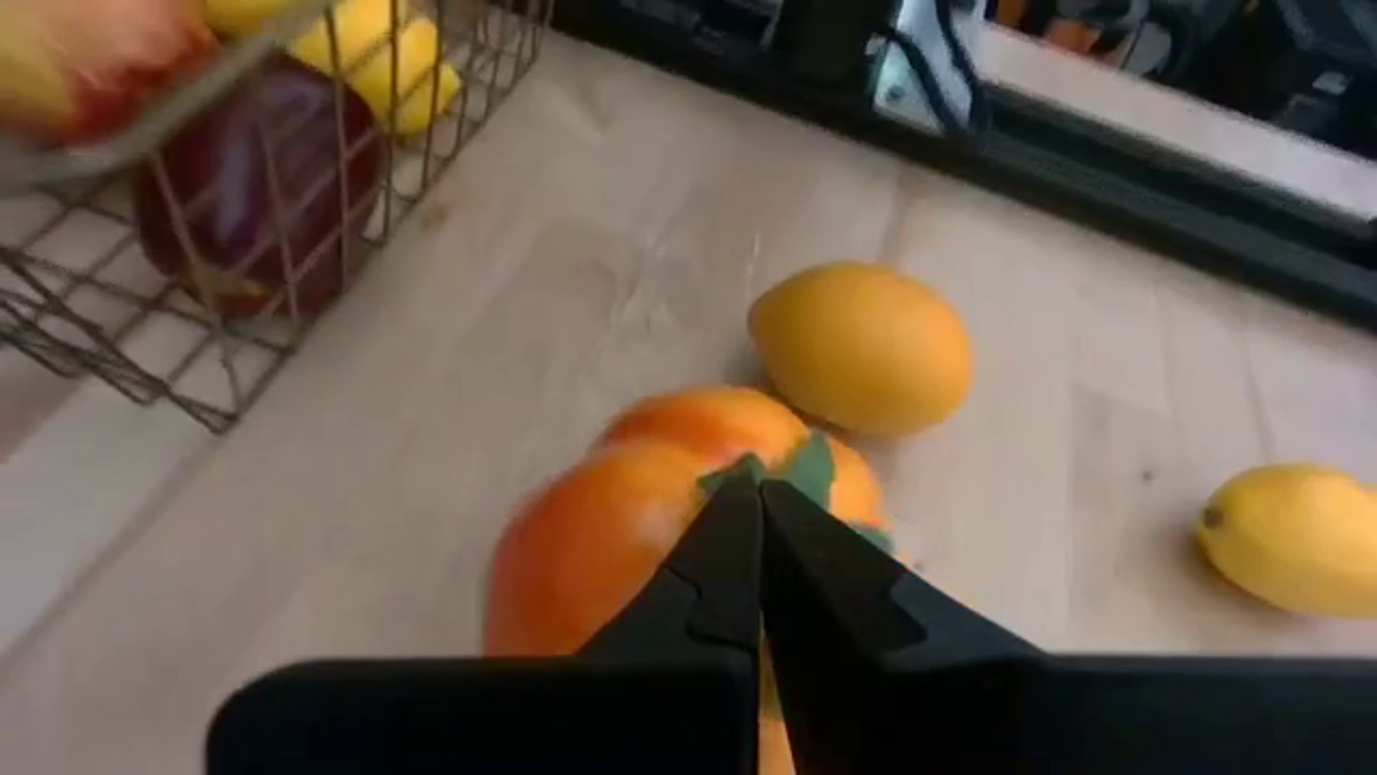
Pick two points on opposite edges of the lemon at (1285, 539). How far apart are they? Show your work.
Actual span ≈ 5.0 cm
Endpoints: (1285, 463), (1285, 610)
Span in the image = 610 - 463 = 147 px
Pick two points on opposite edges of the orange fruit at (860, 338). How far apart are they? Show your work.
Actual span ≈ 6.4 cm
Endpoints: (824, 266), (908, 434)
Span in the image = √((908 - 824)² + (434 - 266)²) = 188 px
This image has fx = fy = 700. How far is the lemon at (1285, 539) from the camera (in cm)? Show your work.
Distance from the camera = focal length · actual span / span in the image = 700 · 5.0 / 147 = 23.8 cm
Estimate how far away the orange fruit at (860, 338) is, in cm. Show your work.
Distance from the camera = focal length · actual span / span in the image = 700 · 6.4 / 188 = 23.8 cm
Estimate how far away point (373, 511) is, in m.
0.212
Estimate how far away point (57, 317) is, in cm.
22.6
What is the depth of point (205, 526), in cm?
19.9
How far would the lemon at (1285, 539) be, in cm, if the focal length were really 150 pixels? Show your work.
Distance from the camera = focal length · actual span / span in the image = 150 · 5.0 / 147 = 5.1 cm
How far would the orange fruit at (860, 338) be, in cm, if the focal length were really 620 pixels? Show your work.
Distance from the camera = focal length · actual span / span in the image = 620 · 6.4 / 188 = 21.1 cm
